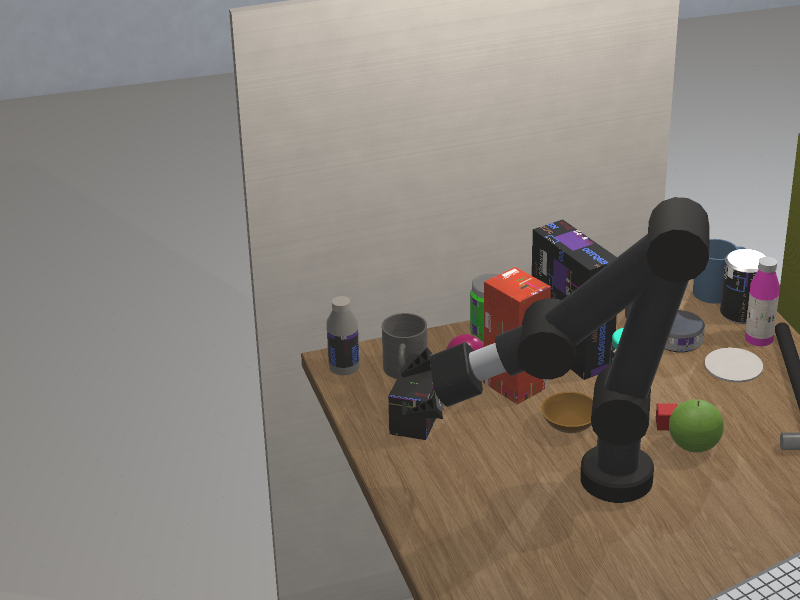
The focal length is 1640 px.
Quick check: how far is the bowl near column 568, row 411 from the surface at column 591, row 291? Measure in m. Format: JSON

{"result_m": 0.37}

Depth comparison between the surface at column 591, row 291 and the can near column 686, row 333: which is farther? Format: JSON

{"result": "can near column 686, row 333"}

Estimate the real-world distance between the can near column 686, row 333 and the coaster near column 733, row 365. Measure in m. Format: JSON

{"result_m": 0.09}

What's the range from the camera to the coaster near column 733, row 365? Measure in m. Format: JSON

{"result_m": 2.71}

